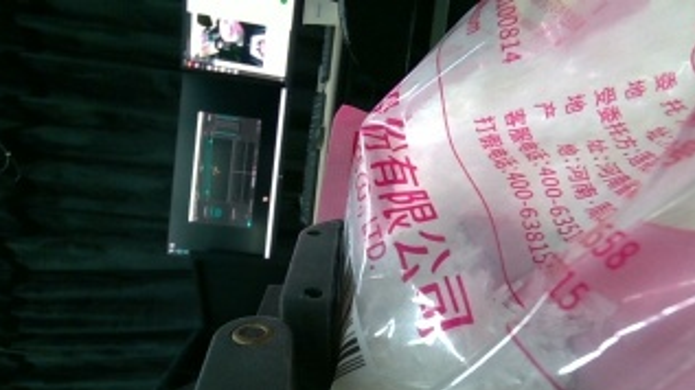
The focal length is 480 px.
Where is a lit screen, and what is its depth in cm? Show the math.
Location: (235, 33)
Endpoints: (188, 36), (288, 40)
Span in pixels = √((288 - 188)² + (40 - 36)²) = 100 px
Real span ≈ 33.6 cm
Distance from the camera = focal length · real span / span in pixels = 480 · 33.6 / 100 = 161.3 cm
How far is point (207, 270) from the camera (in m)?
1.807
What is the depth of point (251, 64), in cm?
160.0
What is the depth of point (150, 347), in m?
2.044
